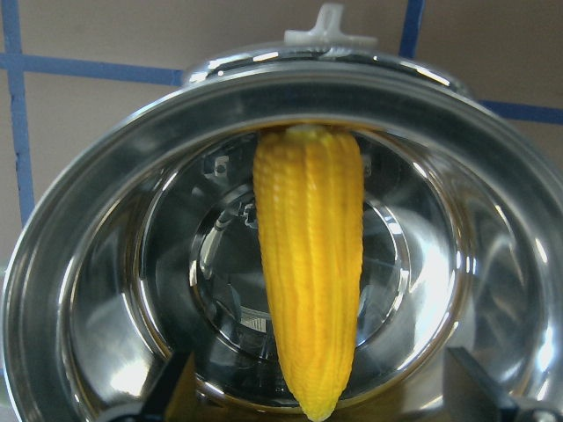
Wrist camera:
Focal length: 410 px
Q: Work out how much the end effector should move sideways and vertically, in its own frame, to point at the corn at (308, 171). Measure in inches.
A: 0.1 left, then 2.9 up
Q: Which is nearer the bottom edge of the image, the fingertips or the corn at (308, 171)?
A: the fingertips
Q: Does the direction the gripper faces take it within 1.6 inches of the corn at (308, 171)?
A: no
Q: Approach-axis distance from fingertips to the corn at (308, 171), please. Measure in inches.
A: 0.7
